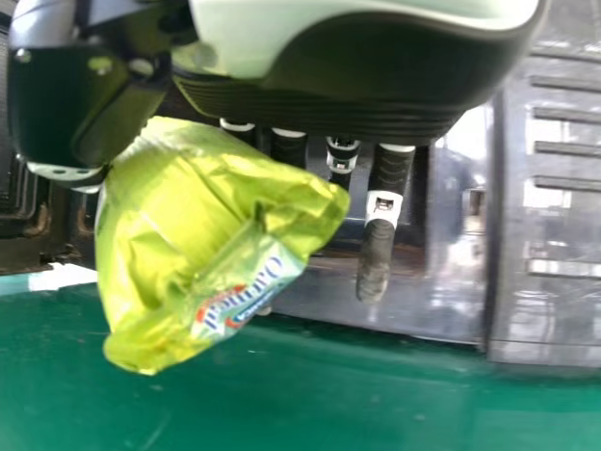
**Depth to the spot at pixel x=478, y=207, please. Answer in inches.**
7.4

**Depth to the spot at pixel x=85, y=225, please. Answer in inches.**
10.9

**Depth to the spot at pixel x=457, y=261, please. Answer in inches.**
7.6

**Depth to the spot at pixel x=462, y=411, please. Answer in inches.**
5.1

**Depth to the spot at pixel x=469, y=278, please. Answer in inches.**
7.5

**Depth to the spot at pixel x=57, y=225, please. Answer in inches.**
10.8

